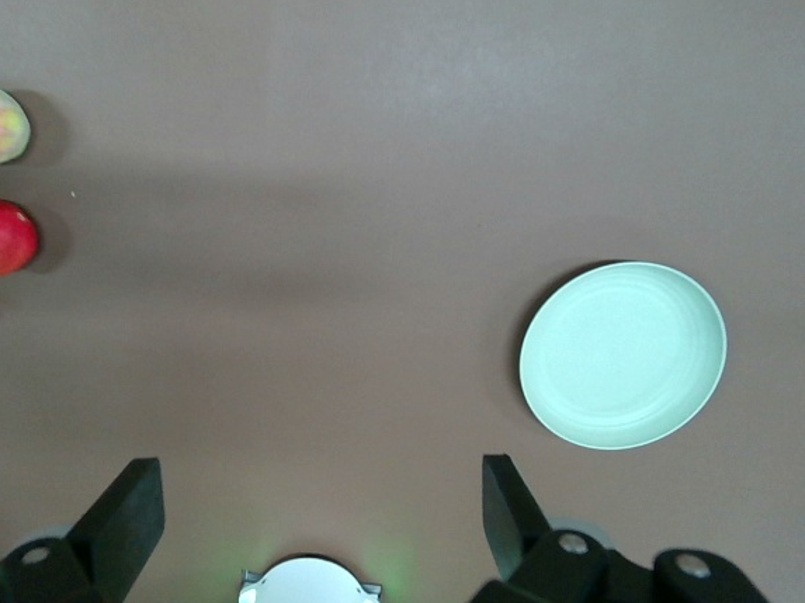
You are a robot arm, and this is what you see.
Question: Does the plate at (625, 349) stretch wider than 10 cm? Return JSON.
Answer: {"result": true}

